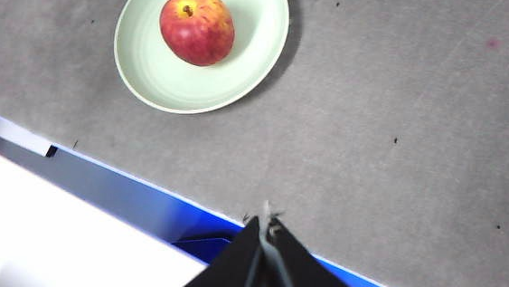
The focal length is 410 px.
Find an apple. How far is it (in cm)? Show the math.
Location: (197, 27)
Edges: (169, 47), (227, 8)
Size in the image = √((227 - 169)² + (47 - 8)²) = 70 px
Actual size ≈ 7.0 cm
Distance = focal length × actual size / size in the image = 410 × 7.0 / 70 = 41.0 cm
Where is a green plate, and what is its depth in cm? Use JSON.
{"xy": [171, 85], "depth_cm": 45.4}
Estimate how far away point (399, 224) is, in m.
0.37
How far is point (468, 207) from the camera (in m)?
0.36
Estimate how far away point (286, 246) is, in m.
0.11
